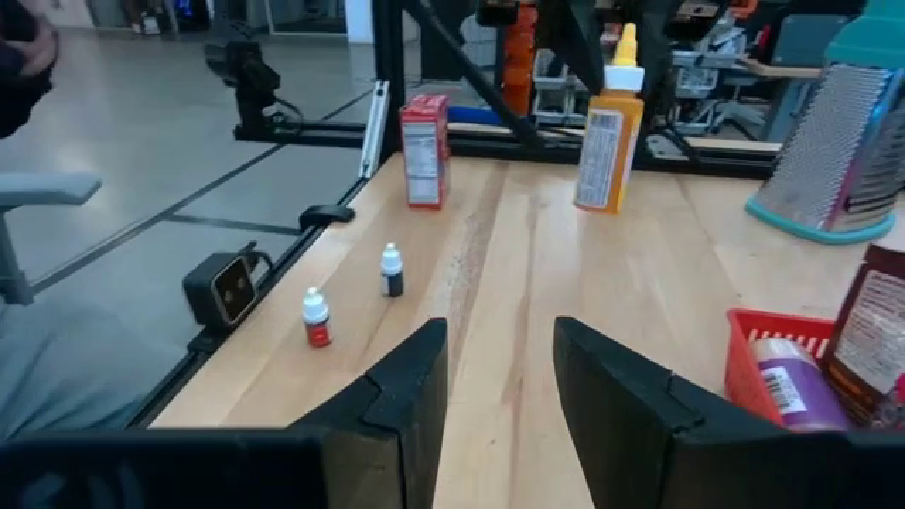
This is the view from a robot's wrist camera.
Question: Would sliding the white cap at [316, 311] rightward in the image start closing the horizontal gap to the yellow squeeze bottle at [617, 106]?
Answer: Yes.

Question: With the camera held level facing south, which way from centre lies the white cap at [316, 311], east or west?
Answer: East.

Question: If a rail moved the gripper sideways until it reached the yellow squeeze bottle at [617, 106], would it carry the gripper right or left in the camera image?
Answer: Right.

